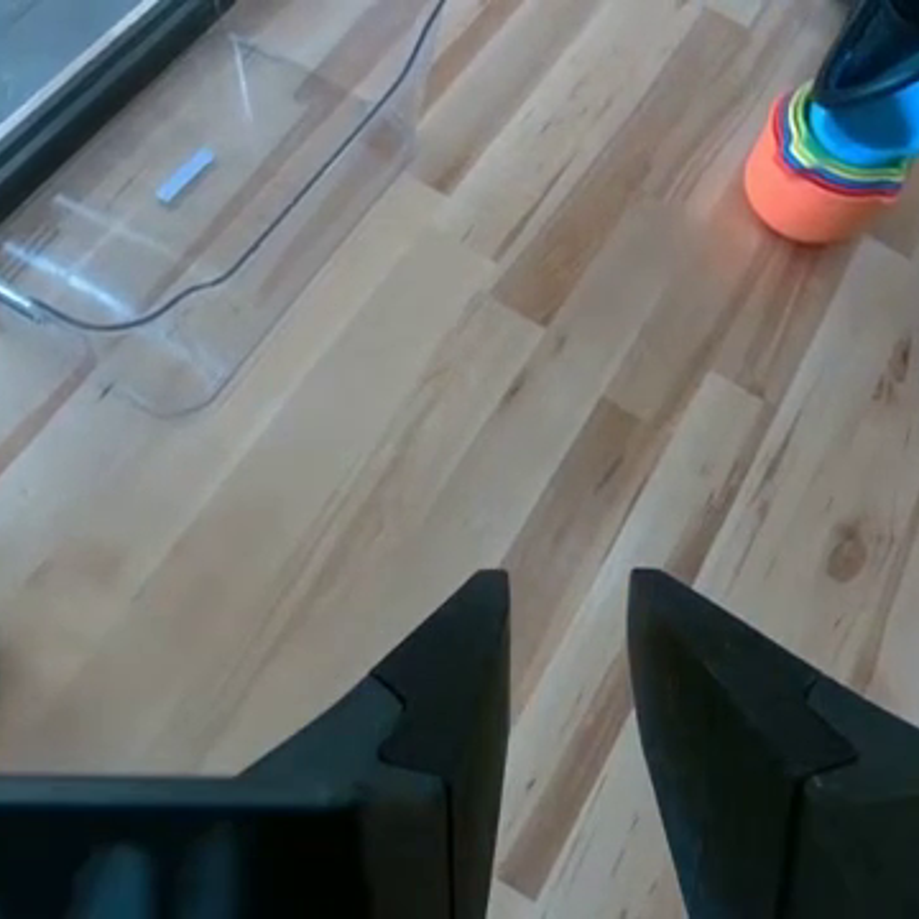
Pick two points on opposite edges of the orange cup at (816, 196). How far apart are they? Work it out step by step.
Physical span ≈ 7.9 cm
Endpoints: (755, 146), (860, 232)
Apparent span = √((860 − 755)² + (232 − 146)²) = 136 px
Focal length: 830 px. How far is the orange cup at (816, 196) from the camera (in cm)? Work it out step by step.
Distance = focal length × physical span / apparent span = 830 × 7.9 / 136 = 48.2 cm
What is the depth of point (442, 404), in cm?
43.2
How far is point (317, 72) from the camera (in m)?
0.500
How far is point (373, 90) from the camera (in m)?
0.502
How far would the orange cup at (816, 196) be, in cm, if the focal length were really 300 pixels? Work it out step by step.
Distance = focal length × physical span / apparent span = 300 × 7.9 / 136 = 17.4 cm
